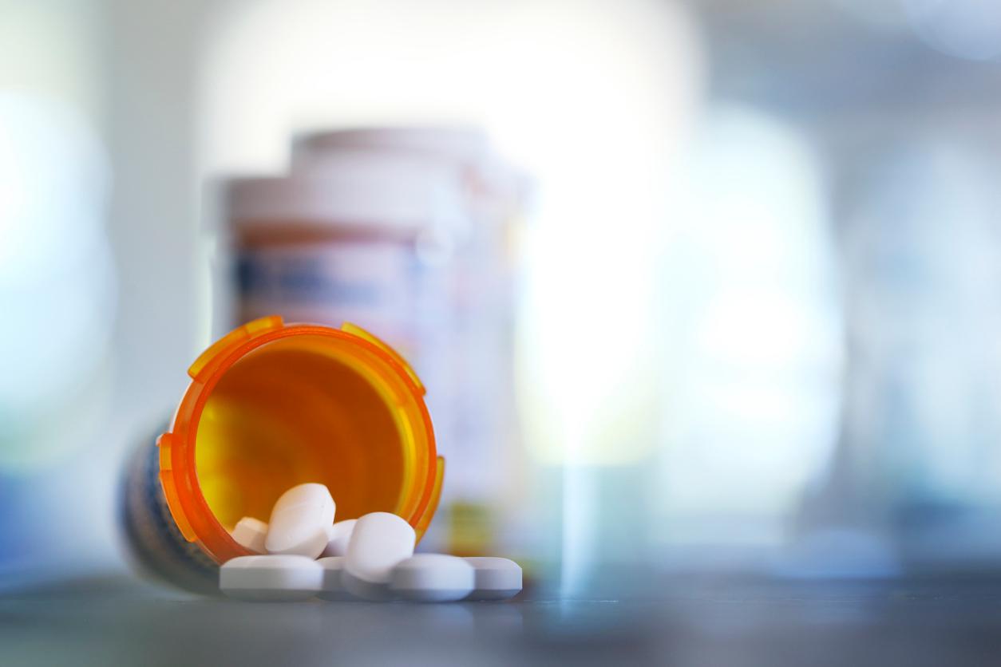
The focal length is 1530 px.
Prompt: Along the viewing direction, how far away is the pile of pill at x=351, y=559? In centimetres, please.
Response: 19.5 cm

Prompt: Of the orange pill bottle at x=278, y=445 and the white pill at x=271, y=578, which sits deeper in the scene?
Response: The orange pill bottle

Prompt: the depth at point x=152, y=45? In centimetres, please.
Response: 32.5 cm

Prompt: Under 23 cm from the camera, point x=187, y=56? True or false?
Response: False

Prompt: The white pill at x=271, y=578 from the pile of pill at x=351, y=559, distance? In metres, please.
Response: 0.011 m

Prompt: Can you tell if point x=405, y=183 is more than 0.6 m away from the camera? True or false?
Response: False

